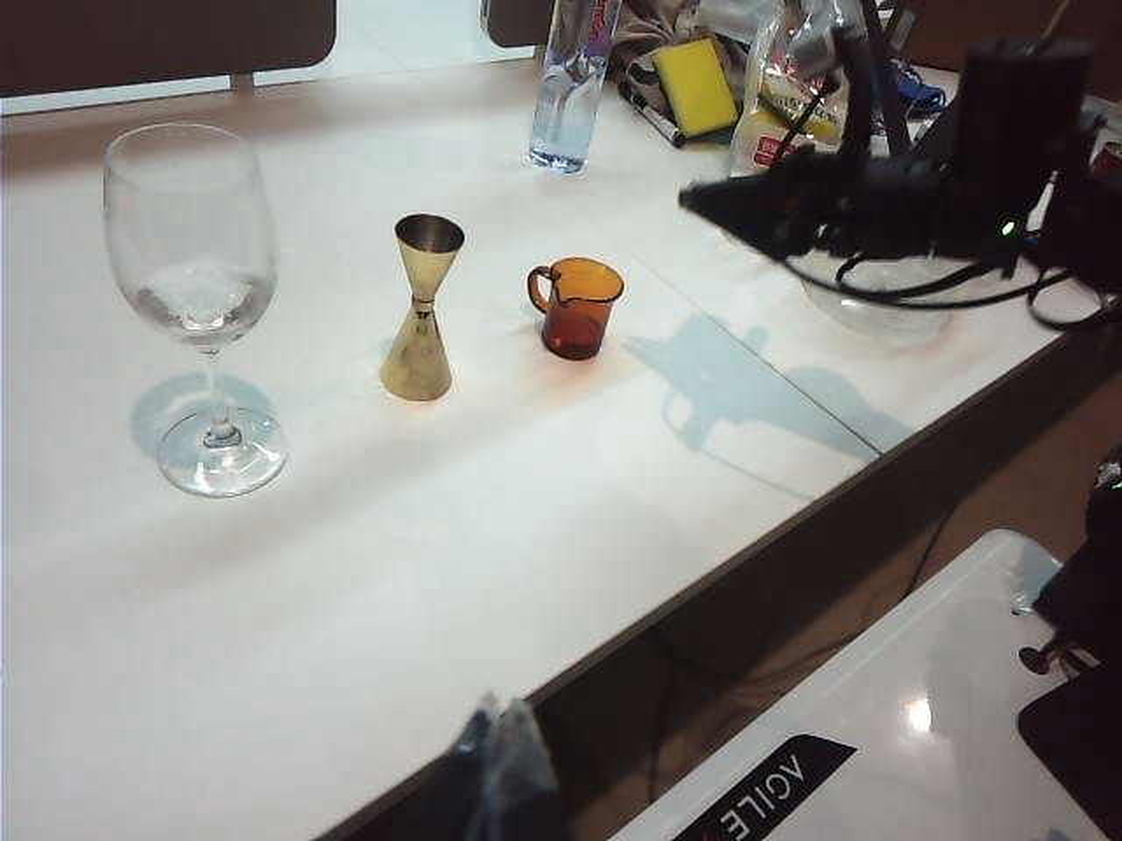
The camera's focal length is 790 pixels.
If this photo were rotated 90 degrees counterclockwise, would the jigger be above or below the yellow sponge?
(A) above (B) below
B
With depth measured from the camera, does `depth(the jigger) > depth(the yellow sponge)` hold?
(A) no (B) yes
A
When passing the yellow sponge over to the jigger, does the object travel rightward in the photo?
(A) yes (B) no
B
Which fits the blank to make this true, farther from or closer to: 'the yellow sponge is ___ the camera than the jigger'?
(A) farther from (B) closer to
A
